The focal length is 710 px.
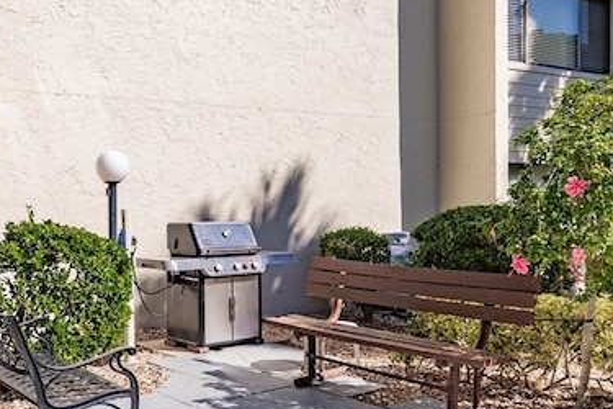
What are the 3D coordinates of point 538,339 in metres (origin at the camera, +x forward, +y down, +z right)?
(5.44, 1.04, 1.79)

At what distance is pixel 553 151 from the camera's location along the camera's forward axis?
4.63 metres

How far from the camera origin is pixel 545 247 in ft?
14.7

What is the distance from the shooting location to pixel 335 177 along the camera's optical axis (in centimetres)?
959

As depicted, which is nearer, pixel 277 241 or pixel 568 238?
pixel 568 238

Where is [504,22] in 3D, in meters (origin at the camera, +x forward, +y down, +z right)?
(10.66, -2.66, 2.90)

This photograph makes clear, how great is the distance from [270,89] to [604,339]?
17.6 feet

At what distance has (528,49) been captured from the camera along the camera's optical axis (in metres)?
11.5

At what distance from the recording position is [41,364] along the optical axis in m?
4.10

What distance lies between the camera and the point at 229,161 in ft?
28.4

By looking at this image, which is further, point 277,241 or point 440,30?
point 440,30

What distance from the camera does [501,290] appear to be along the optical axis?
4968 millimetres

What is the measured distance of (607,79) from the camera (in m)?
5.10

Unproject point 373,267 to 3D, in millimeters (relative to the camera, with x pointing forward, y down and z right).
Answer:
(6020, 538, 570)

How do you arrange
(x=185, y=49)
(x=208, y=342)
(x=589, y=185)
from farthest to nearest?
(x=185, y=49), (x=208, y=342), (x=589, y=185)

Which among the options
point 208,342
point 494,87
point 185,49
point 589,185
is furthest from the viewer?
point 494,87

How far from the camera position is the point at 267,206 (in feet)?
29.5

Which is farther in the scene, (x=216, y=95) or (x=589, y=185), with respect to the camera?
(x=216, y=95)

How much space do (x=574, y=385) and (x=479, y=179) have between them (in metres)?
5.43

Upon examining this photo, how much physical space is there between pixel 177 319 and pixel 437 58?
626cm

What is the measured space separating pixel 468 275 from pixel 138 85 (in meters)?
4.49

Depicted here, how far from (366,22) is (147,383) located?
20.3 feet

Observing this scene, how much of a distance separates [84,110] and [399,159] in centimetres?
475
